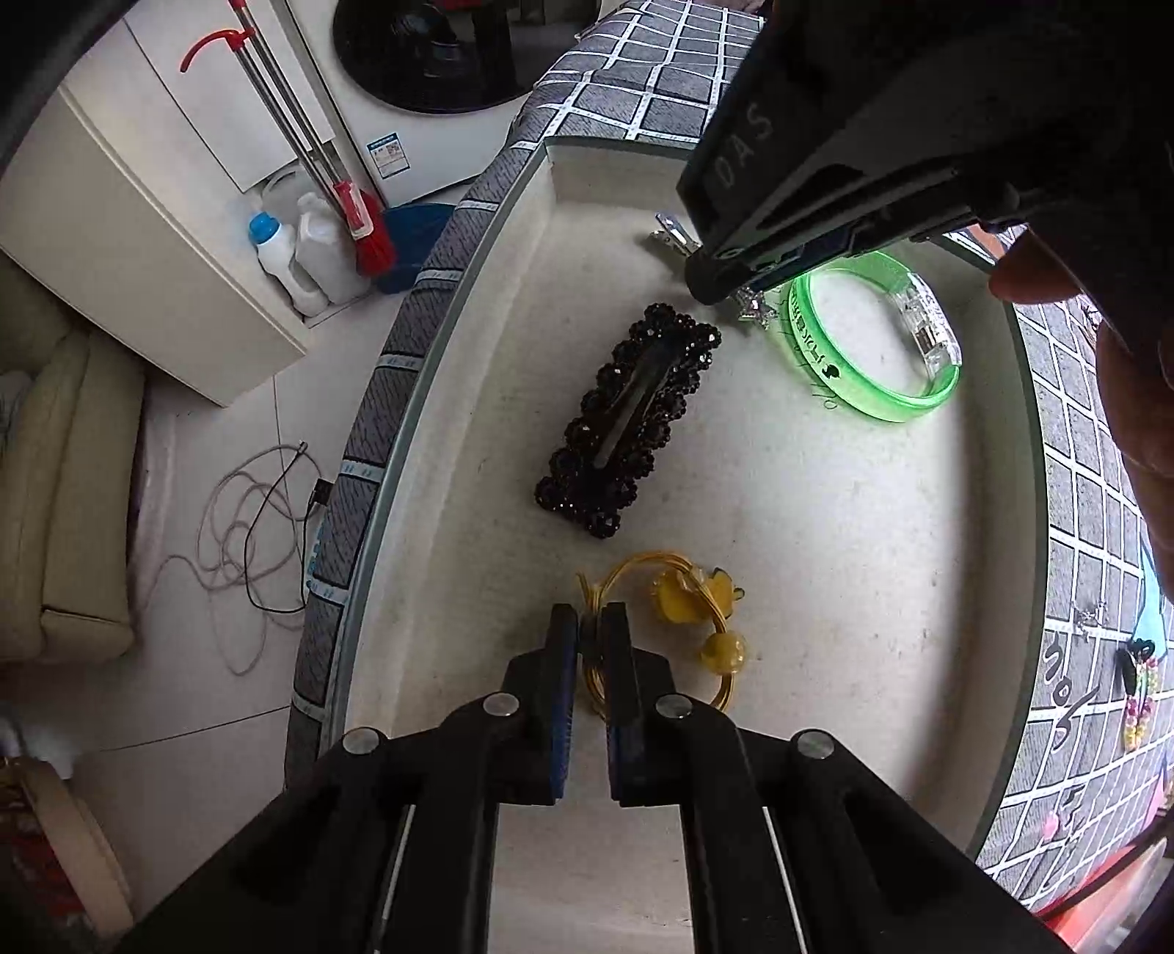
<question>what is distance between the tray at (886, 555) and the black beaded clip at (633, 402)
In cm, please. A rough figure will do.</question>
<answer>I'd say 10 centimeters.</answer>
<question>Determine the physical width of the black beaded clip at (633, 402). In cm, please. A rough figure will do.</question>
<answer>Just about 3 centimeters.</answer>
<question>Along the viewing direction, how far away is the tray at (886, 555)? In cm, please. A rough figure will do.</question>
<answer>That's 13 centimeters.</answer>
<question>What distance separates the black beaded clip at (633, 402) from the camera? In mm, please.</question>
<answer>Around 136 millimeters.</answer>
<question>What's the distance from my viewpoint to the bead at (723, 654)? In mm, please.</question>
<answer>I'd estimate 117 millimeters.</answer>
